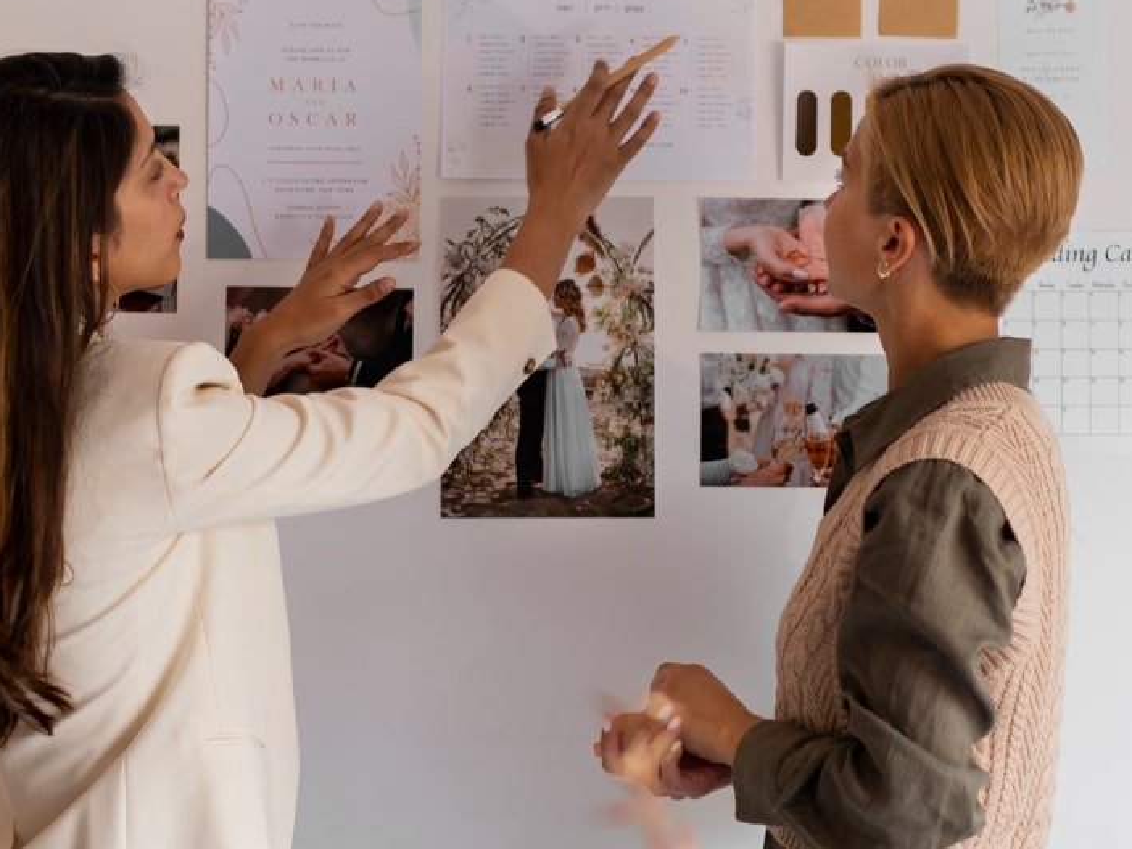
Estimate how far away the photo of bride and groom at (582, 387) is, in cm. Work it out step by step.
Endpoints: (510, 205), (510, 518)
Real size ≈ 36.8 cm
Apparent size = 518 - 205 = 313 px
Focal length ≈ 2080 px
Depth = focal length · real size / apparent size = 2080 · 36.8 / 313 = 244.5 cm
